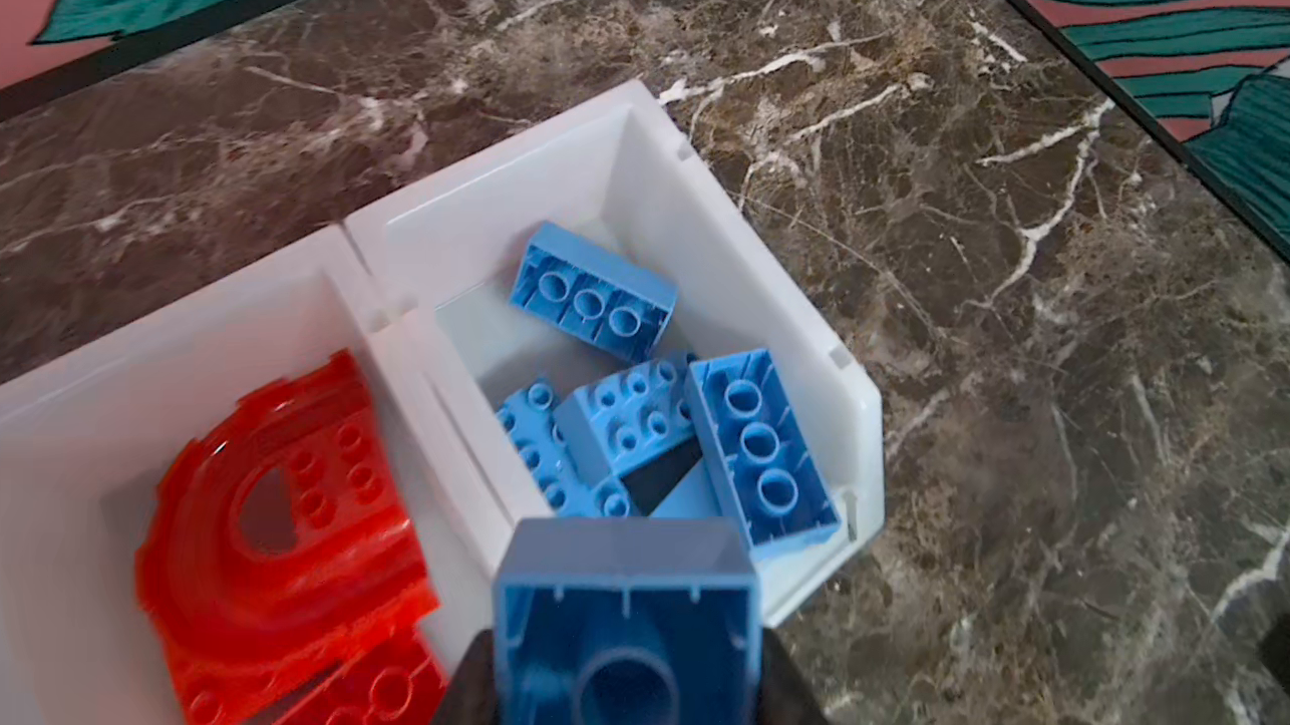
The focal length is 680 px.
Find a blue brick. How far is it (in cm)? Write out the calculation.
Location: (626, 603)
Endpoints: (502, 710), (752, 710)
Size in pixels = 752 − 502 = 250 px
Actual size ≈ 2.8 cm
Distance = focal length × actual size / size in pixels = 680 × 2.8 / 250 = 7.6 cm
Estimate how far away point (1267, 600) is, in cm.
30.3
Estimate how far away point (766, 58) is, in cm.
38.4
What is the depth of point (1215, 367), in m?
0.349
